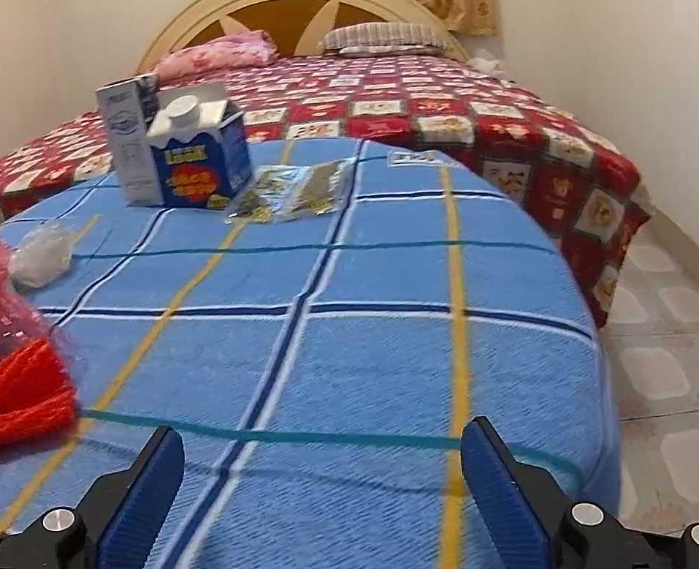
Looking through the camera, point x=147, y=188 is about 16.4 inches away.
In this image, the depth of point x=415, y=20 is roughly 86.9 inches.
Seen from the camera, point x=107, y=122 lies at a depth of 15.1 inches.
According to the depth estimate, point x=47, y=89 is 87.5 inches from the camera.
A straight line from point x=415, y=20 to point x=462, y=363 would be 100.4 inches long.
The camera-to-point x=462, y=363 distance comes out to 7.4 inches.
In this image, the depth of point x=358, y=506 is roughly 5.2 inches.
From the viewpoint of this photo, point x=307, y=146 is 19.4 inches away.
